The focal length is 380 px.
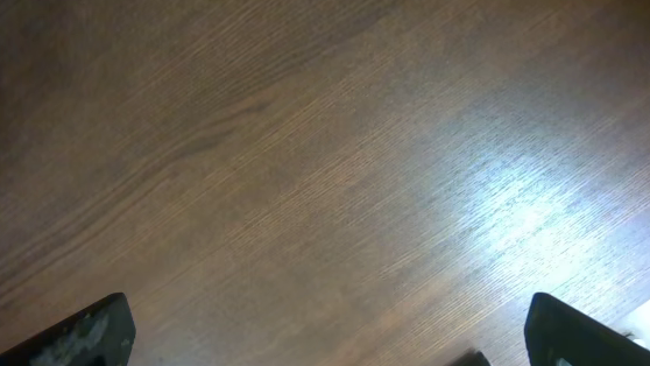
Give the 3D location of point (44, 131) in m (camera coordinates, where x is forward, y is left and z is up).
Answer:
(0.310, 0.229, 0.042)

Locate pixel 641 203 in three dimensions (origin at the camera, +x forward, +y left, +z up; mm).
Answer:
(351, -302, -19)

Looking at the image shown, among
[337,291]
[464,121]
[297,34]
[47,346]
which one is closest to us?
[47,346]

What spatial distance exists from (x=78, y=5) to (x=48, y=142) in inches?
4.44

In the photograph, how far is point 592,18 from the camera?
31.1 cm

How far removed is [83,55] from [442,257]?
0.350m

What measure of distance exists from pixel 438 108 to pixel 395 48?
0.063 m

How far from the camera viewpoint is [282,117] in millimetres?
317

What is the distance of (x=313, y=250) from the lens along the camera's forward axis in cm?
34.6

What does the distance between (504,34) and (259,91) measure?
0.212m

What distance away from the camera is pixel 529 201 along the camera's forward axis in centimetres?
34.5

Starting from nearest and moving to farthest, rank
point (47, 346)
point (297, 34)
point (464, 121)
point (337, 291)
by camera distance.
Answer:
1. point (47, 346)
2. point (297, 34)
3. point (464, 121)
4. point (337, 291)

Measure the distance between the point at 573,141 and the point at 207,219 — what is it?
0.335 meters

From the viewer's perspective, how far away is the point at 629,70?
12.67 inches

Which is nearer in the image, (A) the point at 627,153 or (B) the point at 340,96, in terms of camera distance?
(B) the point at 340,96

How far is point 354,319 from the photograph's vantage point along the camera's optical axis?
0.364 metres

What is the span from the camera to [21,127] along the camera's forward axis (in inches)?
12.16

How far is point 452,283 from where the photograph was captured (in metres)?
0.360

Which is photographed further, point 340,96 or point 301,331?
point 301,331

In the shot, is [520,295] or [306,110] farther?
[520,295]

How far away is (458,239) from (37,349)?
0.333 m

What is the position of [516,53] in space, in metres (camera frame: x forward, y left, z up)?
(0.314, -0.163, 0.111)

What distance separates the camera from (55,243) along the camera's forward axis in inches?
13.09
